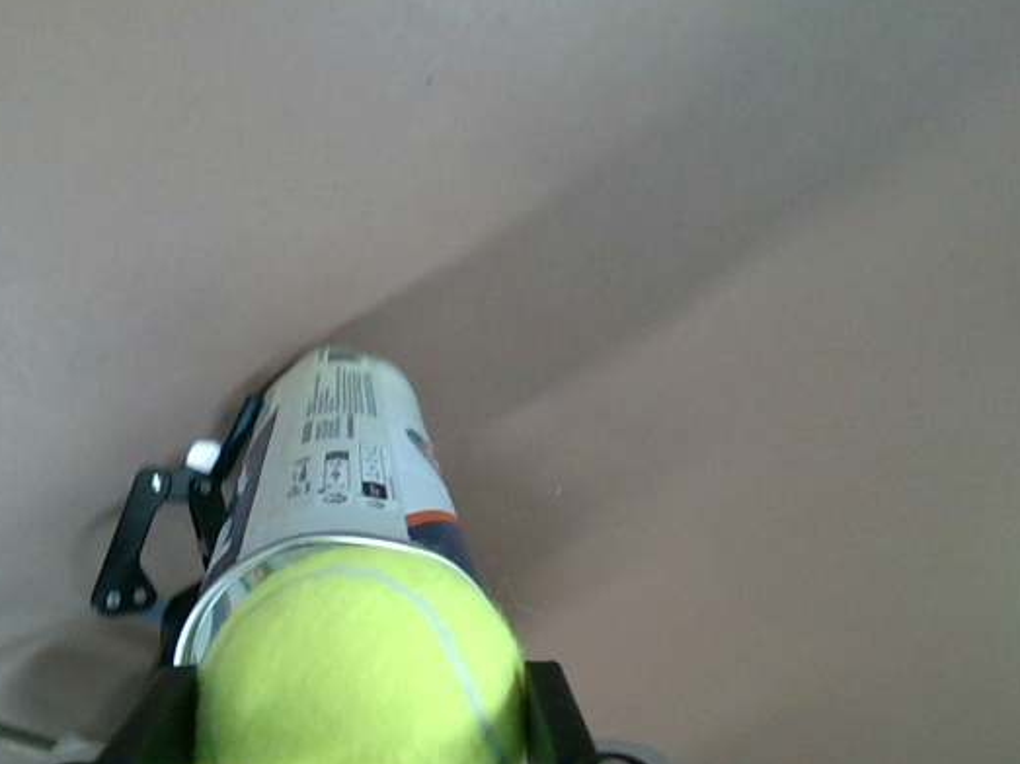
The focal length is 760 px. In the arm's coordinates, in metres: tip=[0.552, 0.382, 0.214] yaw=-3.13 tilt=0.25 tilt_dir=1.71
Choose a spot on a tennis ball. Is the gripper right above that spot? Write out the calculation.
Tennis ball: at (359, 716)
Where the gripper would land: (362, 690)
Gap right in the image: about 0.000 m
Gap up in the image: about 0.021 m, after correcting for the viewing angle (in raw pixels, the point is below the landing spot)
Image right, in the arm's axes = (cos(yaw), sin(yaw)) = (cos(-3.13), sin(-3.13)) = (-1.000, -0.012)
Image up, in the arm's axes = (-sin(yaw), cos(yaw)) = (0.012, -1.000)
Move = gap right * image right + gap up * image up = 0.000 * (-1.000, -0.012) + 0.021 * (0.012, -1.000) = (0.000, -0.021) m
New position = tip + move = (0.552, 0.382) + (0.000, -0.021) = (0.552, 0.361) m
Length of the move = sqrt(0.000^2 + (-0.021)^2) = 0.021 m
Lined up (within 0.02 m)? 0.021 >= 0.02, so no
